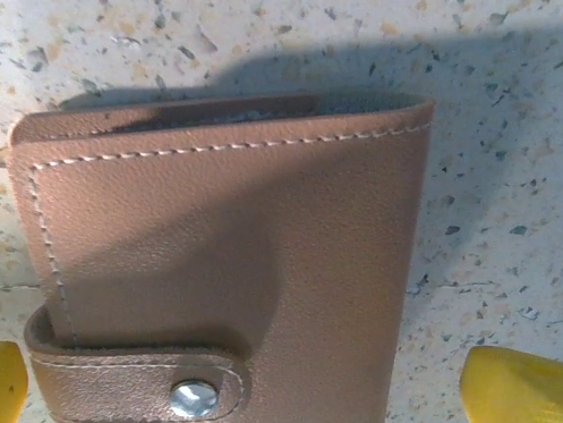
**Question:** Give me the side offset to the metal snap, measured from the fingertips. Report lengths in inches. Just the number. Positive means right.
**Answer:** -0.3

